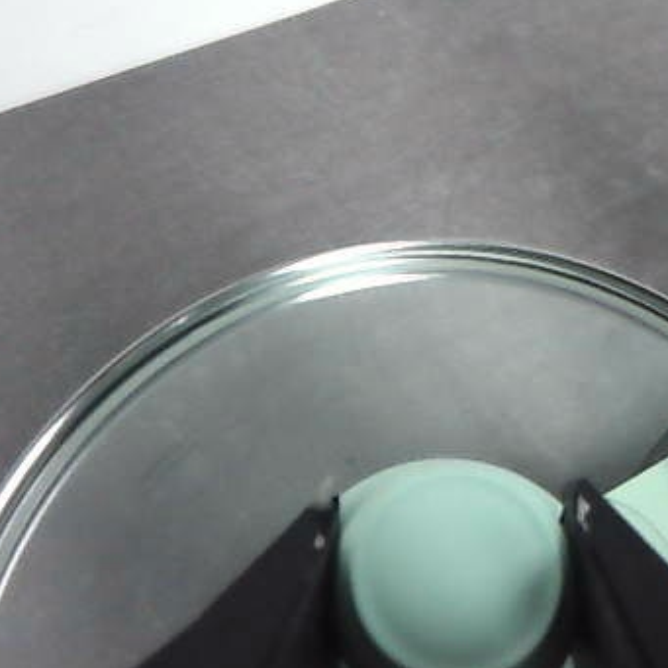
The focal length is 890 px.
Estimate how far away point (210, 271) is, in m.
0.46
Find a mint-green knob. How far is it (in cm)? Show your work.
Position in the image: (453, 627)
Endpoints: (337, 591), (565, 591)
Size in the image = 565 − 337 = 228 px
Real size ≈ 2.6 cm
Distance from the camera = focal length × real size ÷ size in the image = 890 × 2.6 ÷ 228 = 10.1 cm
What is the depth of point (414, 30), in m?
0.57
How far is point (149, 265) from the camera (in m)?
0.46
